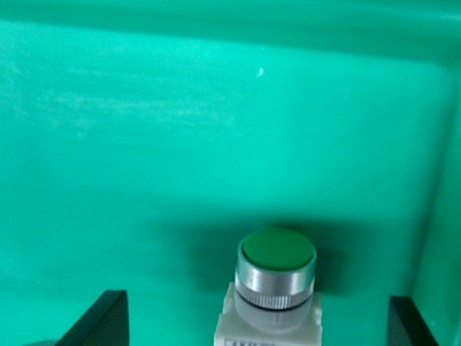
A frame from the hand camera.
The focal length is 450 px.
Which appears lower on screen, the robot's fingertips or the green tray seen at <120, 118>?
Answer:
the robot's fingertips
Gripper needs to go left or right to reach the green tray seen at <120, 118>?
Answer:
left
